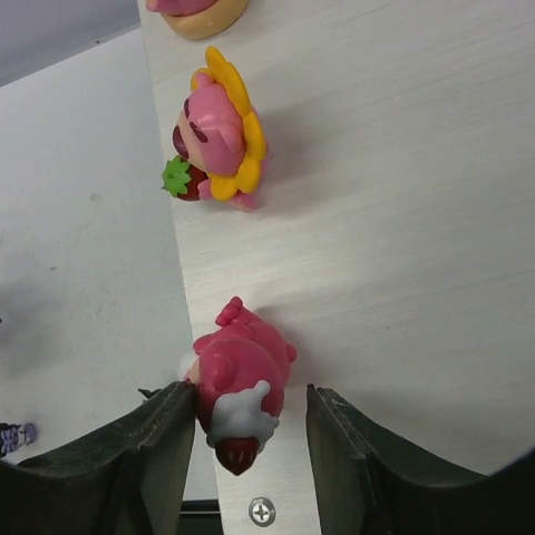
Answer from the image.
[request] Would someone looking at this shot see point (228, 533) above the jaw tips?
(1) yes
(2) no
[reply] 2
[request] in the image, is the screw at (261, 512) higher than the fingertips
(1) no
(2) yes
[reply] 1
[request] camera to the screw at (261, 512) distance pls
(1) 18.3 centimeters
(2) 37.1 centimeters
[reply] 1
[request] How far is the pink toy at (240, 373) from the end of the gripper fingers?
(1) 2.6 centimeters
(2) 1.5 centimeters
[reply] 1
